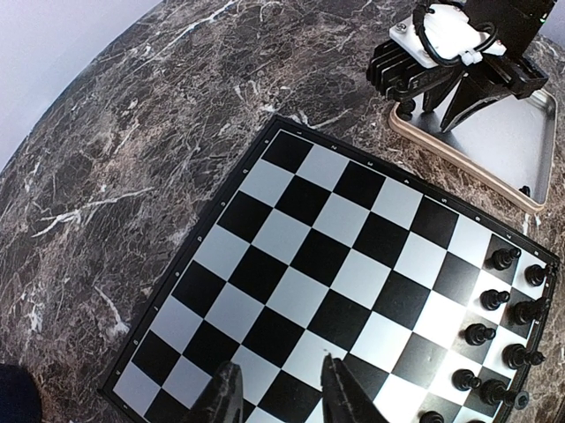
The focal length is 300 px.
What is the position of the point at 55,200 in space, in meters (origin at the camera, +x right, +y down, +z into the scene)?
(-0.248, -0.014, 0.280)

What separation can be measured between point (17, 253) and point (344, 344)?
359mm

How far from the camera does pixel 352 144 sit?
0.25 meters

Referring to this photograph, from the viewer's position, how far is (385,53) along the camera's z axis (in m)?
0.16

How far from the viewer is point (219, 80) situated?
304 mm

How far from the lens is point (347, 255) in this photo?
203mm

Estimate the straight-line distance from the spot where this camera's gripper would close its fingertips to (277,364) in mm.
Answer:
100

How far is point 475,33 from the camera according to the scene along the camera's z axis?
0.14 metres

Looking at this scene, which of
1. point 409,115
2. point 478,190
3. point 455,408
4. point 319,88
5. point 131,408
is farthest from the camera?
point 319,88

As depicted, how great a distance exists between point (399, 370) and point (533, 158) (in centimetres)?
24.4

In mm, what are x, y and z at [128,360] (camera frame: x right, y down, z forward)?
(-111, 113, 193)

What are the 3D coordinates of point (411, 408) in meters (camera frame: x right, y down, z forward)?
(0.090, 0.129, 0.157)

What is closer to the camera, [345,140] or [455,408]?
[455,408]

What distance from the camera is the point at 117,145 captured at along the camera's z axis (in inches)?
11.50

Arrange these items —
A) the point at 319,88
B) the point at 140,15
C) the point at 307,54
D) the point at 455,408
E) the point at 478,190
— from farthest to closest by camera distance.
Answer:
1. the point at 140,15
2. the point at 307,54
3. the point at 319,88
4. the point at 478,190
5. the point at 455,408

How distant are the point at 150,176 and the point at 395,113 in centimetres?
23.3

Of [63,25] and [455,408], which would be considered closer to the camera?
[455,408]

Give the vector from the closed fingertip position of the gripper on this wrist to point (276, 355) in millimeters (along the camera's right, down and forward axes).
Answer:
(-1, 40, 91)

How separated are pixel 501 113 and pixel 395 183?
6.77 inches

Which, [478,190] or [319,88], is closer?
[478,190]

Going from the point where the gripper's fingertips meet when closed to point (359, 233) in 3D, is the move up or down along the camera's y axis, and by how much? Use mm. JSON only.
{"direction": "up", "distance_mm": 40}

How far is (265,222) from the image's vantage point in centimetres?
21.9

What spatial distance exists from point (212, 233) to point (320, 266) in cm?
8.3

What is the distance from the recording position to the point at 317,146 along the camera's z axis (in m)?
0.24

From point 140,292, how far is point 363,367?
18.1cm

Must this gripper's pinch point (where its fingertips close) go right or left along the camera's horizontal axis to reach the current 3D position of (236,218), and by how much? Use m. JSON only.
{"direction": "left", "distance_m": 0.031}

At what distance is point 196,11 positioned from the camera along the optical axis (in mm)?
374
